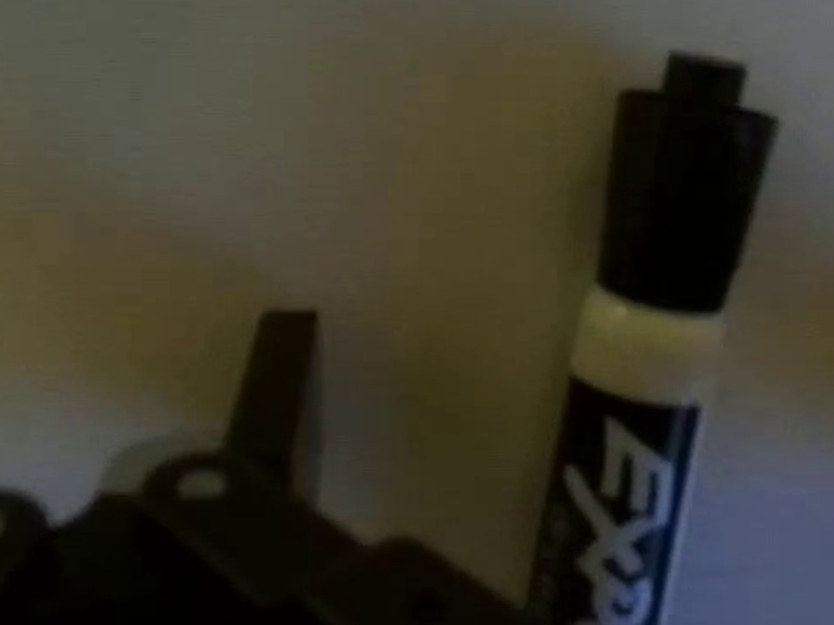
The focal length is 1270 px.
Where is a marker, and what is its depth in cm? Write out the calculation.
Position in the image: (691, 142)
Edges: (577, 334), (712, 365)
Span in the image = sqrt((712 - 577)^2 + (365 - 334)^2) = 139 px
Actual span: about 1.6 cm
Distance = focal length * actual span / span in the image = 1270 * 1.6 / 139 = 14.6 cm
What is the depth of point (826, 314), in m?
0.161
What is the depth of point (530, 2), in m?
0.153
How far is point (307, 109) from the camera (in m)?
0.156
